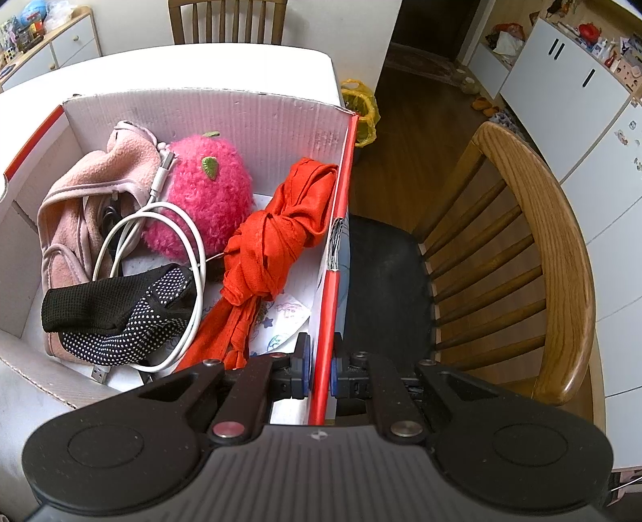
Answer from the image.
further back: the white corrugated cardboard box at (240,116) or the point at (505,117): The point at (505,117)
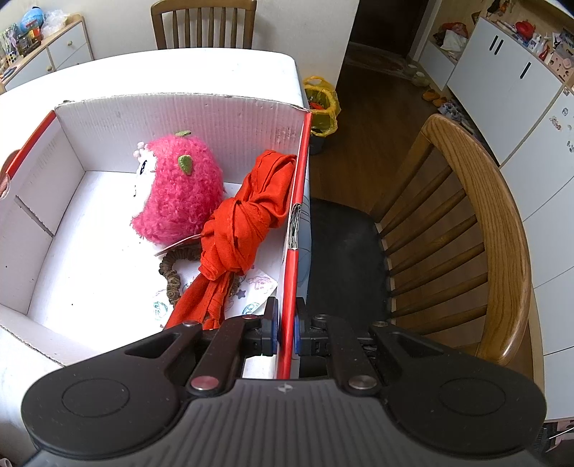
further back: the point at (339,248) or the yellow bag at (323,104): The yellow bag at (323,104)
